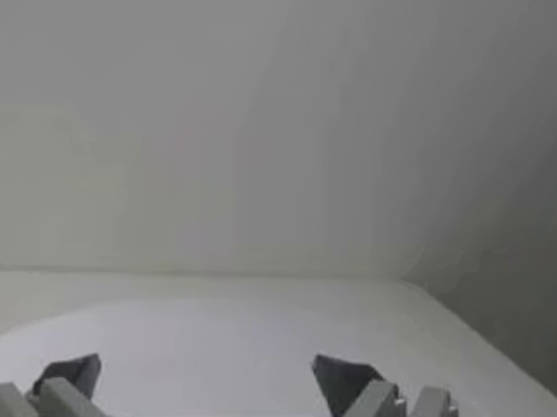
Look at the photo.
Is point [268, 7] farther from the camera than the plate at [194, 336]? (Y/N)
Y

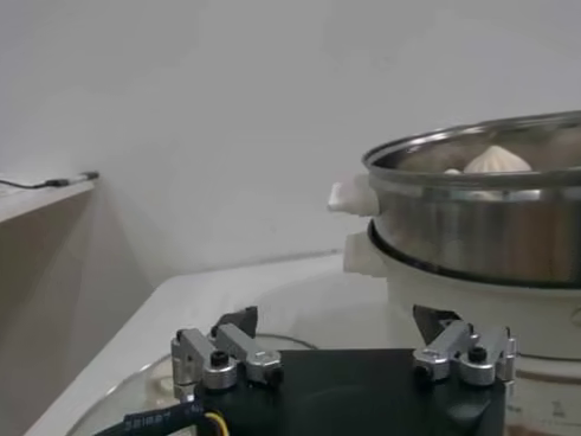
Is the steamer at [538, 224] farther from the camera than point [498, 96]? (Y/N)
N

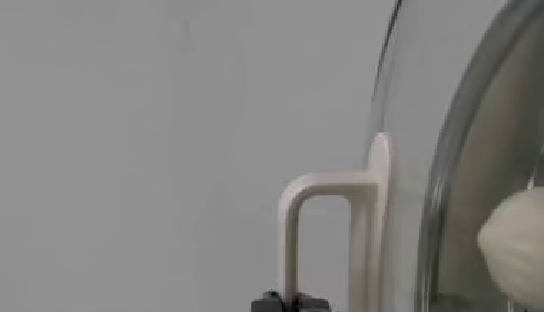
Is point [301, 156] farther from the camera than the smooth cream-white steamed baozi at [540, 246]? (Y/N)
Y

